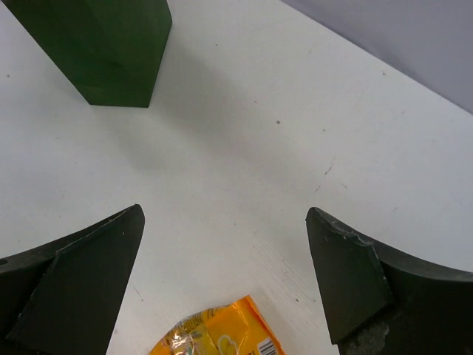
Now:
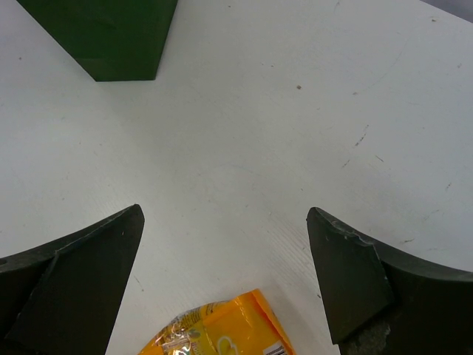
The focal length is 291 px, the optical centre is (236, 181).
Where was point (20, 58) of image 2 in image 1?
[8, 76]
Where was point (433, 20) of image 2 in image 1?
[383, 73]
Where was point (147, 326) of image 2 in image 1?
[147, 333]
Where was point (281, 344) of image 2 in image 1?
[270, 339]
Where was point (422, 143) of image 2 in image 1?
[376, 174]
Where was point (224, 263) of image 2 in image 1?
[216, 274]
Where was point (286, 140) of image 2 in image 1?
[268, 168]
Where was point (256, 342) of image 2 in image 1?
[252, 338]
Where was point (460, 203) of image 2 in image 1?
[404, 223]
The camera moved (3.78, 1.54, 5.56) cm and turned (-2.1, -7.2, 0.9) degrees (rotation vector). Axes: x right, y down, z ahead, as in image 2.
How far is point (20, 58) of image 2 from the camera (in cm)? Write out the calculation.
Match in image 1: (8, 76)
Lens distortion: small
With the camera's turn undone = (8, 76) rotated by (2.1, 7.2, -0.9) degrees = (58, 76)
Shift in x = 58 - 20 = 38 px
Pixels from centre = 58 - 236 = -178 px
Depth = (focal length * move right - pixels from centre * move ahead) / shift = (291 * 3.78 - (-178) * 5.56) / 38 = (1099.98 - (-989.68)) / 38 = 2089.66 / 38 = 55.0 cm
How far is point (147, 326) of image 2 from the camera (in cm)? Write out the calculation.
Match in image 1: (147, 333)
Lens distortion: small
With the camera's turn undone = (147, 333) rotated by (2.1, 7.2, -0.9) degrees = (189, 317)
Shift in x = 189 - 147 = 42 px
Pixels from centre = 189 - 236 = -47 px
Depth = (focal length * move right - pixels from centre * move ahead) / shift = (291 * 3.78 - (-47) * 5.56) / 42 = (1099.98 - (-261.32)) / 42 = 1361.3 / 42 = 32.4 cm
